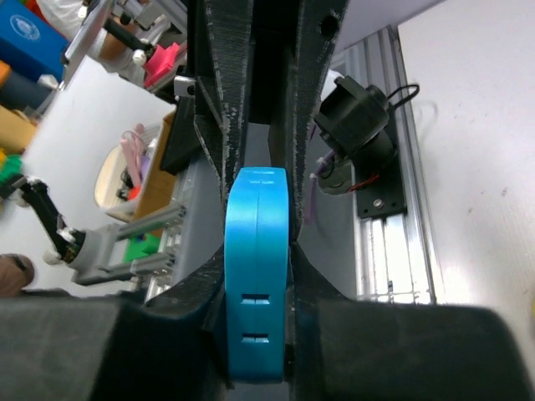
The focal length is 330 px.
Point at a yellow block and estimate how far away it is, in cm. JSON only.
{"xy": [17, 131], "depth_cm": 198.1}
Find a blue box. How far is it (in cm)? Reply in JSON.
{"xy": [32, 46], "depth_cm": 207.6}
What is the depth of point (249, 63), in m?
0.121
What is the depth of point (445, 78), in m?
0.494
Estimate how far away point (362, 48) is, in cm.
64.2
